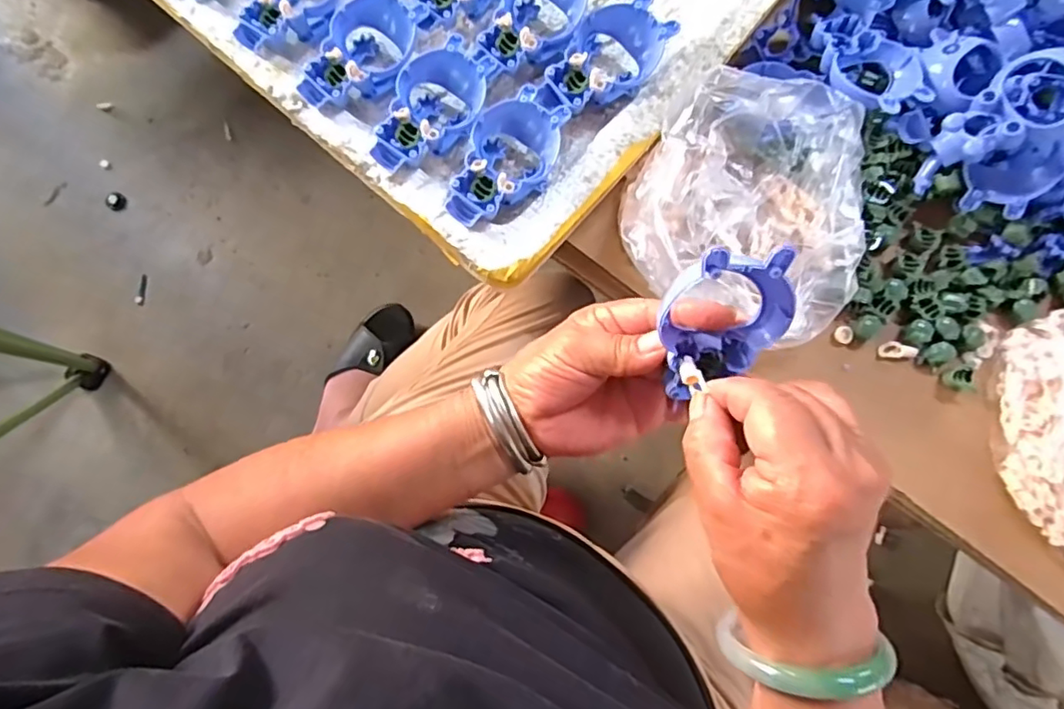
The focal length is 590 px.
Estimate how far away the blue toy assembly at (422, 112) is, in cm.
41.6
